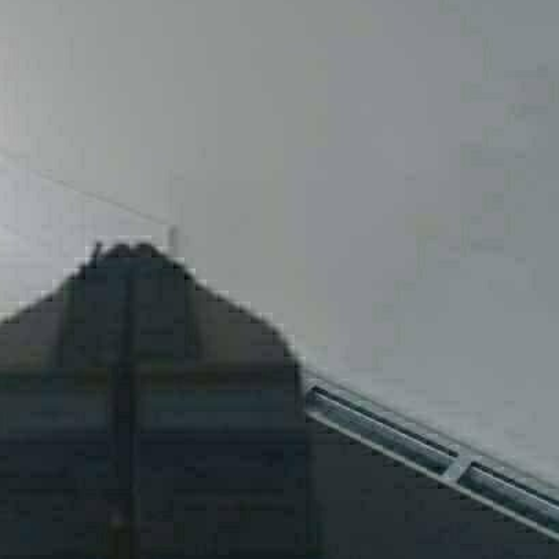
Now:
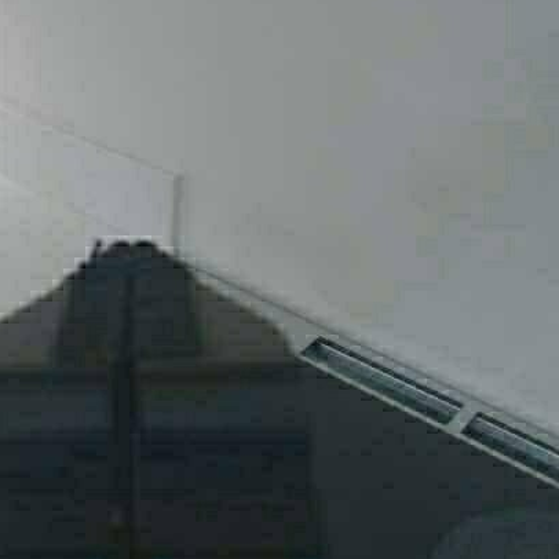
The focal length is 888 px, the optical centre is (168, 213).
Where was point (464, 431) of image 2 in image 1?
[462, 482]
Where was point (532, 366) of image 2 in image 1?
[528, 416]
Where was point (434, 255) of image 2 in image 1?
[428, 306]
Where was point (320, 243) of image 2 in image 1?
[316, 294]
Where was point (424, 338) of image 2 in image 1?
[421, 388]
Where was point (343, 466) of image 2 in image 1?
[342, 518]
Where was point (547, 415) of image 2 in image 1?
[544, 465]
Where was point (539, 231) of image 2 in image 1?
[531, 282]
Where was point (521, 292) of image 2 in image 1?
[515, 342]
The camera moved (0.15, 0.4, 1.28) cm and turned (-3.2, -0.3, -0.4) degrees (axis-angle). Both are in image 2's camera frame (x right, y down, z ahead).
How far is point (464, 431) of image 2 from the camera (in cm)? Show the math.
In image 1: (462, 482)
Lens distortion: small
Corrected for the turn = (462, 482) rotated by (3.2, 0.3, 0.4) degrees = (461, 431)
Disparity in x = 461 − 464 = -3 px, too small to triangulate
Estimated depth ≈ 78.2 cm
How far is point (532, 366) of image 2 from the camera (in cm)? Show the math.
In image 1: (528, 416)
Lens distortion: small
Corrected for the turn = (528, 416) rotated by (3.2, 0.3, 0.4) degrees = (528, 367)
Disparity in x = 528 − 532 = -4 px, too small to triangulate
Estimated depth ≈ 77.7 cm
